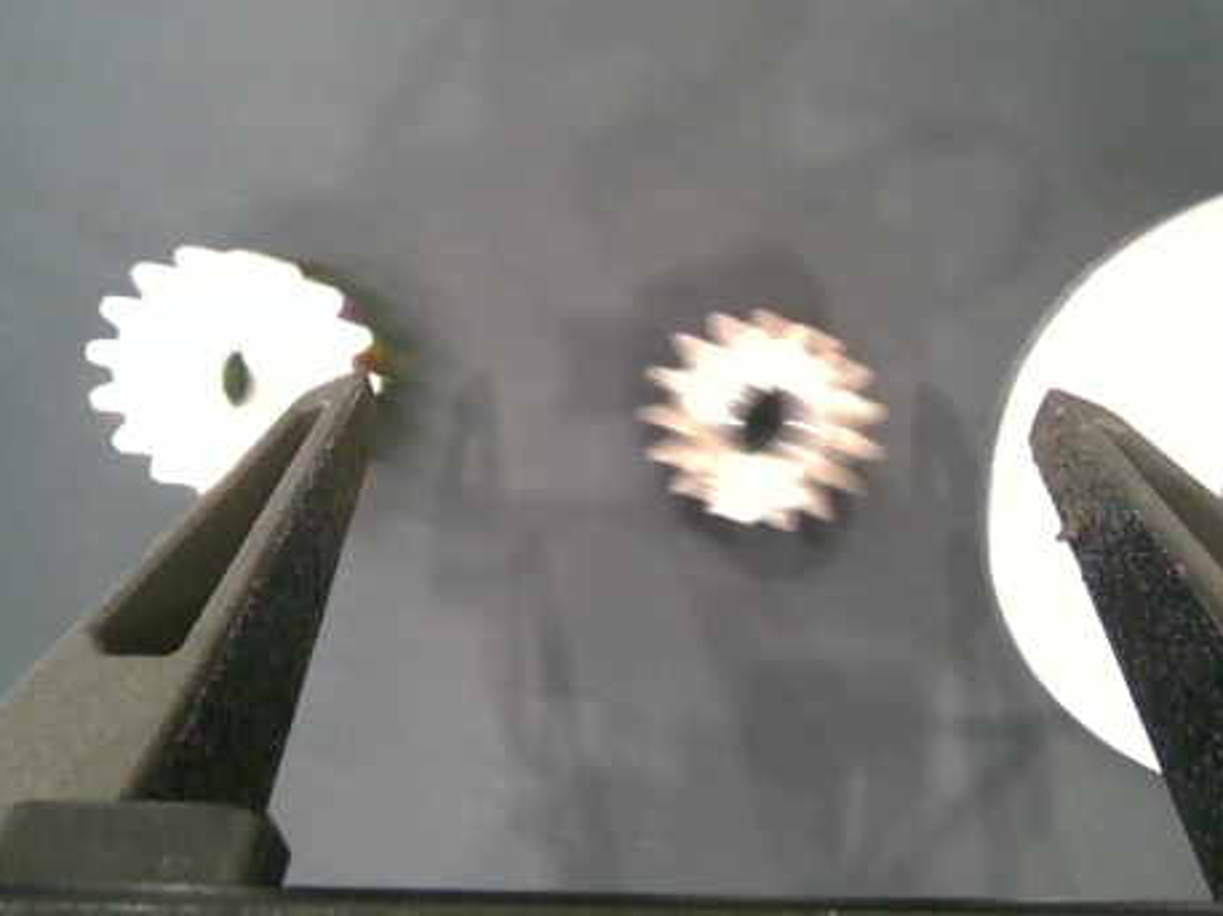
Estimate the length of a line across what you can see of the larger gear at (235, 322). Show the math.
True span ≈ 4.8 cm
Edges: (122, 417), (301, 269)
Apparent span = √((301 - 122)² + (417 - 269)²) = 232 px
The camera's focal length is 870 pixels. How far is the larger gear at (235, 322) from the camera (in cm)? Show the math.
Depth = focal length · true span / apparent span = 870 · 4.8 / 232 = 18.0 cm
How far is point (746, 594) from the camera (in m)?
0.205
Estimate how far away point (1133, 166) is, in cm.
18.7
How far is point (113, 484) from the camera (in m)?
0.208
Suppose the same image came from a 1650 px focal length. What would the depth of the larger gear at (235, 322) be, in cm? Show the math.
Depth = focal length · true span / apparent span = 1650 · 4.8 / 232 = 34.1 cm
